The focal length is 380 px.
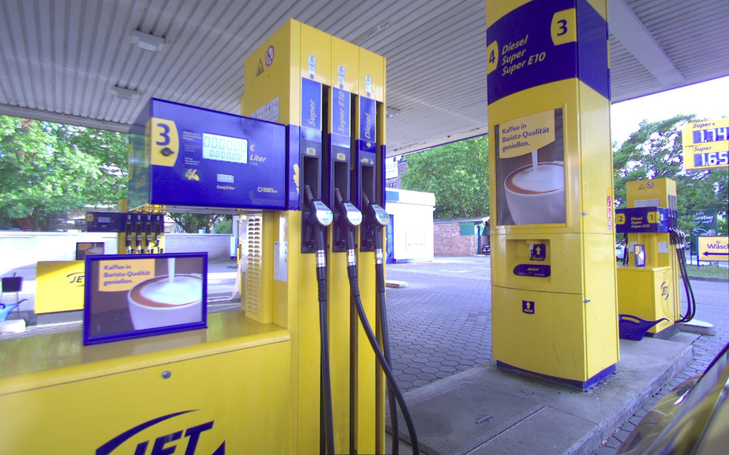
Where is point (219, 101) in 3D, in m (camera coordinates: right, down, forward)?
(-0.48, -0.40, 1.30)

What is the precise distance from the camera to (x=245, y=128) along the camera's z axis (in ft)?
5.02

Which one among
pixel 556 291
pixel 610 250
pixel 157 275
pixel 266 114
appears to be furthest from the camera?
pixel 556 291

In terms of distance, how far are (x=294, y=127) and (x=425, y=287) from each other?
10216 mm

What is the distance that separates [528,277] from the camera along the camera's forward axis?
1555 centimetres

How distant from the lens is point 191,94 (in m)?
1.21

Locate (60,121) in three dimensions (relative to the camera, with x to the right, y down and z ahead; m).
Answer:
(-8.24, -2.72, 10.41)

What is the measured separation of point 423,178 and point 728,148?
25.1 m

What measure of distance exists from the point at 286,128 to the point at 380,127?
699mm

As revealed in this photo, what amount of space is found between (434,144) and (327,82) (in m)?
12.1

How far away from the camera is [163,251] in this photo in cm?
750

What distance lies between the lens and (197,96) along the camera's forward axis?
126 cm

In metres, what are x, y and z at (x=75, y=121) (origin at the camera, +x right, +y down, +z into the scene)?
(-7.98, -2.76, 10.60)

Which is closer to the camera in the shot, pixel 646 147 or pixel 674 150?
pixel 674 150

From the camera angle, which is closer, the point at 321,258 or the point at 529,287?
the point at 529,287

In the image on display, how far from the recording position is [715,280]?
14775 mm

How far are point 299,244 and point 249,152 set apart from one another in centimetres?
2064

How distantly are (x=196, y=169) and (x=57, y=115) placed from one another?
40.0ft

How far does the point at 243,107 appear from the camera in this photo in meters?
1.37

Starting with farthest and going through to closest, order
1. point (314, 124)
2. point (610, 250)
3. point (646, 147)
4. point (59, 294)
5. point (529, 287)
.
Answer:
point (646, 147), point (529, 287), point (59, 294), point (610, 250), point (314, 124)

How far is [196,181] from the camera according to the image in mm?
1210

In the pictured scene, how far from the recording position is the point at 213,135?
124cm

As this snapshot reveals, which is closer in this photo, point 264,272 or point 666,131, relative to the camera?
point 264,272
